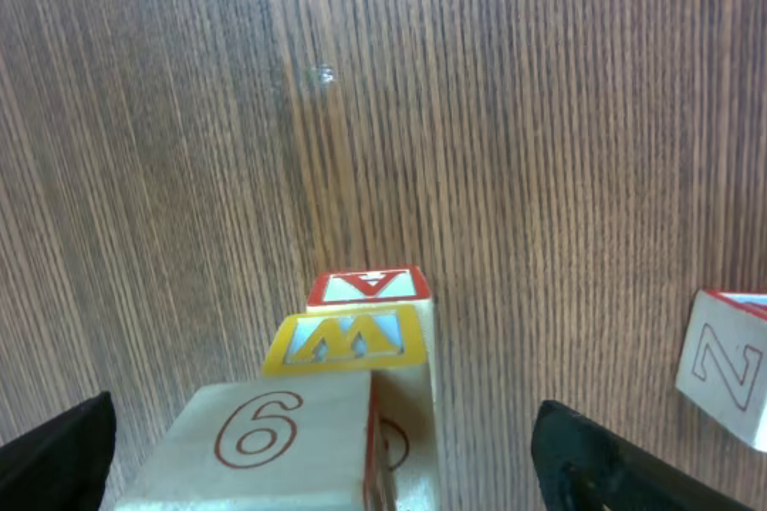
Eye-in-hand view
(1) If the camera were centred on the pale wooden cube at (x=730, y=374) and should pan to centre the red drawing at (x=257, y=454), which pan direction would be an error, right or left?
Solution: Right.
(2) Nudge the red drawing at (x=257, y=454) a little rightward in the picture: are the pale wooden cube at (x=730, y=374) and the red drawing at (x=257, y=454) then closer together or further apart?
Solution: Closer together.
(3) If a ripple spread out evenly in all directions from the camera, which object would it pass first, the red drawing at (x=257, y=454) or the pale wooden cube at (x=730, y=374)?
Solution: The red drawing.
